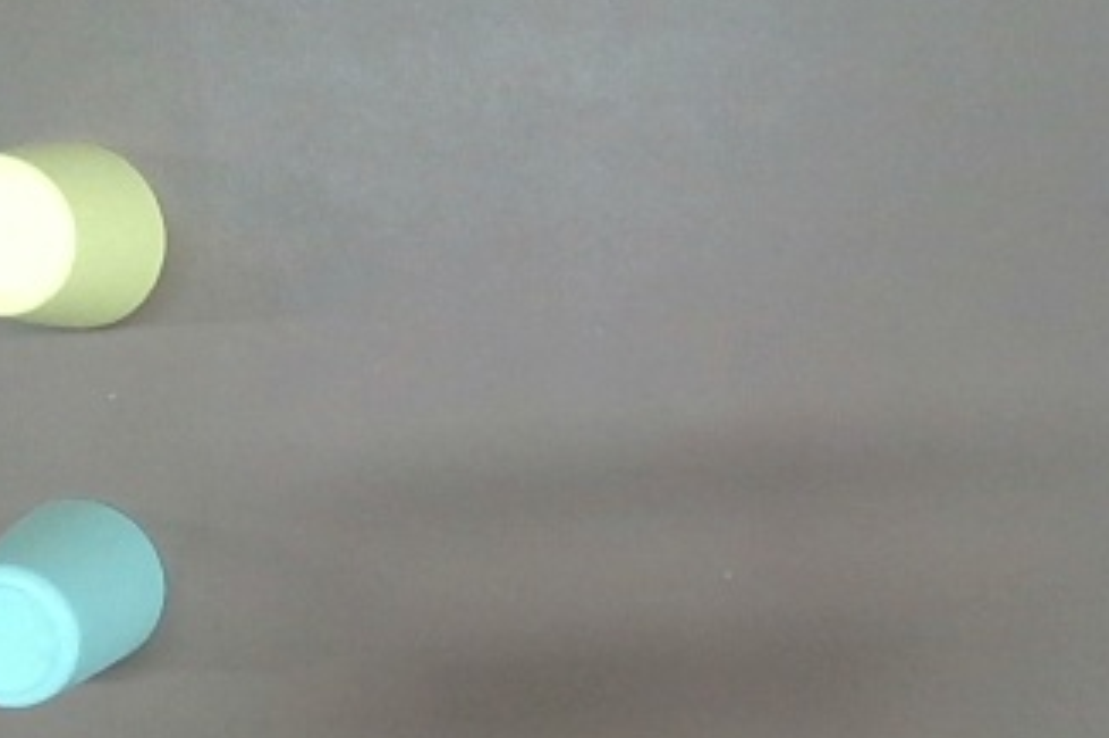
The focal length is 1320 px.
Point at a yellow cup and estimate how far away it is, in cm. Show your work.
Pixel: (35, 232)
Edges: (42, 144), (42, 324)
Apparent size = 324 − 144 = 180 px
True size ≈ 6.7 cm
Depth = focal length × true size / apparent size = 1320 × 6.7 / 180 = 49.1 cm
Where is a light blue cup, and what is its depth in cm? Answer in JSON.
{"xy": [59, 603], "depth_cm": 49.2}
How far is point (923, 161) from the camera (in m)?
0.534
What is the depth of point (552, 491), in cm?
56.5
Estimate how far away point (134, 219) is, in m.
0.517
